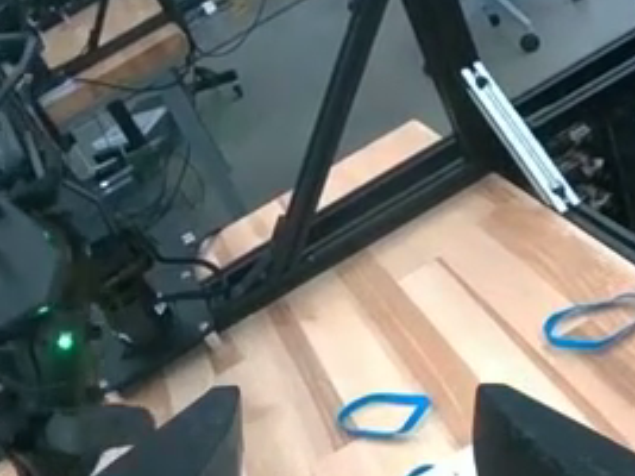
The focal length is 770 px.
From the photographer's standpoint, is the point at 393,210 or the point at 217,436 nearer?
the point at 217,436

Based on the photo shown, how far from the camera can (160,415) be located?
668mm

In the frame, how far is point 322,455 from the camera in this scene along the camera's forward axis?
54.8cm

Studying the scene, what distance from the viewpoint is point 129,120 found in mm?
3333

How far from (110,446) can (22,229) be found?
0.13 meters

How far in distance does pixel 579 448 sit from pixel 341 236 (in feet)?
2.18

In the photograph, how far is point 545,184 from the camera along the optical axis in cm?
66.4

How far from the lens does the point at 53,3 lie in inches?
89.67

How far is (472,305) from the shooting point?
61.1 cm

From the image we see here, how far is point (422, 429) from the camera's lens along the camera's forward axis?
1.730ft

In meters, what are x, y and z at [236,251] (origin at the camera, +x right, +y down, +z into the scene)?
(-0.089, 0.015, 0.846)

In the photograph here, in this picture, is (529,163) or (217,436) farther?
(529,163)

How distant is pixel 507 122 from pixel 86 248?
1.243 ft

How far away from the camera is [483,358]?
1.829 ft

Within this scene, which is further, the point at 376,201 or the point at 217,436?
the point at 376,201

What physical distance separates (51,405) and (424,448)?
242 mm

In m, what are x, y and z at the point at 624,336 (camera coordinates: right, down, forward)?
(0.205, 0.067, 0.518)

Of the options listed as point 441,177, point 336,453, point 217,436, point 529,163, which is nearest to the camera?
point 217,436

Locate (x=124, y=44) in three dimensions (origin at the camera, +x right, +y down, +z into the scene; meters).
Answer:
(-0.492, -0.491, 1.978)

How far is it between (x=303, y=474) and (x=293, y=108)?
291.6 centimetres

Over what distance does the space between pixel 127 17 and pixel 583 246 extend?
1.75 metres

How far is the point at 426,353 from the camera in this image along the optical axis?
0.59 meters

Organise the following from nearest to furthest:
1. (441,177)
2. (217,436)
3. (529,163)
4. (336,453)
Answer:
1. (217,436)
2. (336,453)
3. (529,163)
4. (441,177)
